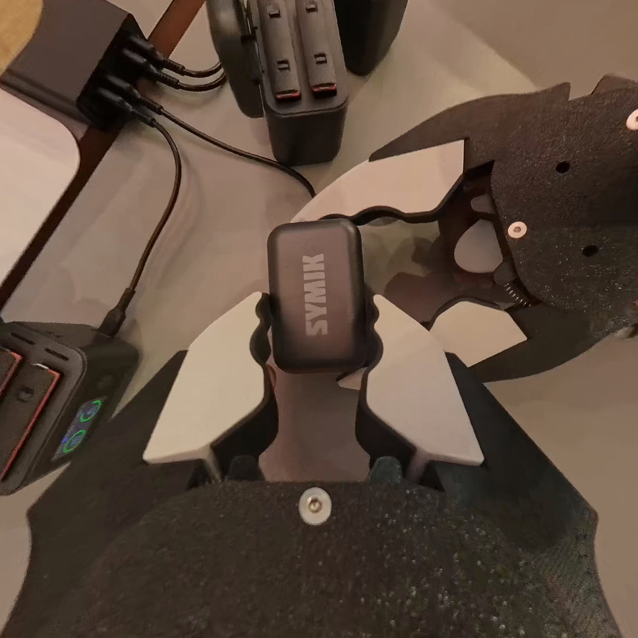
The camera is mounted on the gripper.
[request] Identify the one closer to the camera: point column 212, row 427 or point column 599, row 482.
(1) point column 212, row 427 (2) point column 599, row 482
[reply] (1)
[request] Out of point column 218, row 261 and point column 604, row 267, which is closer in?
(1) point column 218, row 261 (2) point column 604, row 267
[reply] (2)
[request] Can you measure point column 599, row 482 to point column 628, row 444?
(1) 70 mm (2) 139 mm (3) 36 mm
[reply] (3)
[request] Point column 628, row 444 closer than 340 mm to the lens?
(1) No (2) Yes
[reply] (2)
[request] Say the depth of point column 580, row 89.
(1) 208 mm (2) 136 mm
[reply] (1)
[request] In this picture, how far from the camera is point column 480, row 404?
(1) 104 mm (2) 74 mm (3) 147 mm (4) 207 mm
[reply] (2)
